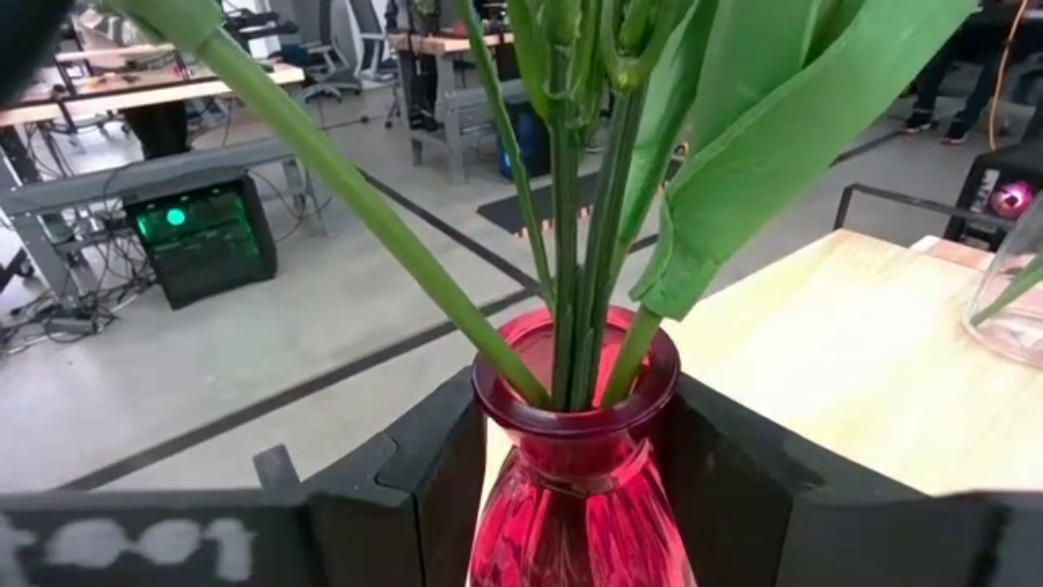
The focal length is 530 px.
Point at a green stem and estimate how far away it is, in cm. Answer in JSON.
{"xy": [219, 51], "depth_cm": 6.0}
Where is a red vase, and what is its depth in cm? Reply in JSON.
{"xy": [577, 527], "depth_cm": 9.8}
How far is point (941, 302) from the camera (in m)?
0.30
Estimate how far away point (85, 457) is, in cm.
160.4
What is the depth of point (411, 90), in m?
3.41
